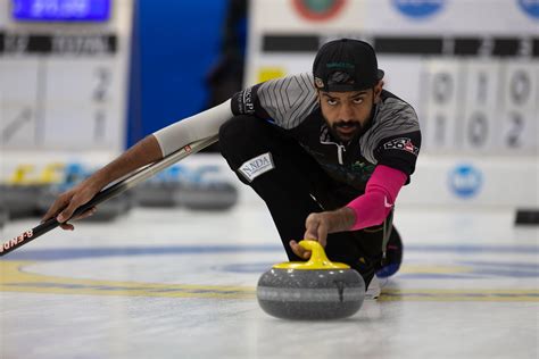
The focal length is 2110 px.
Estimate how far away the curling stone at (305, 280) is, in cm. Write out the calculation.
Endpoints: (256, 287), (365, 286)
True size ≈ 23.5 cm
Size in the image = sqrt((365 - 256)^2 + (287 - 286)^2) = 109 px
Distance = focal length * true size / size in the image = 2110 * 23.5 / 109 = 454.9 cm
